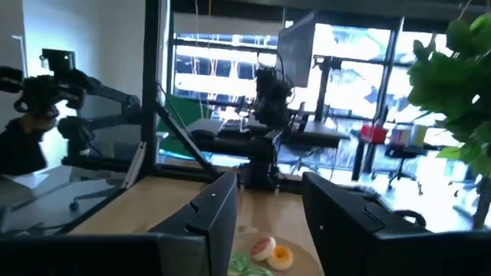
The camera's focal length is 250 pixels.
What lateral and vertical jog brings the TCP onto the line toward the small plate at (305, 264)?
9.0 centimeters to the right, 29.6 centimeters down.
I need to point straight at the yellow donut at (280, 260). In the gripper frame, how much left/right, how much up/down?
4.6 centimeters to the right, 28.6 centimeters down.
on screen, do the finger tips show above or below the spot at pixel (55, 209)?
Above.
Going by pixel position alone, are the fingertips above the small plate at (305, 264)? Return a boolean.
True.
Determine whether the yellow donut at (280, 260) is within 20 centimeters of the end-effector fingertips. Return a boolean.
False
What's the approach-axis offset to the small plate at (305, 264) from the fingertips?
22.9 centimeters.
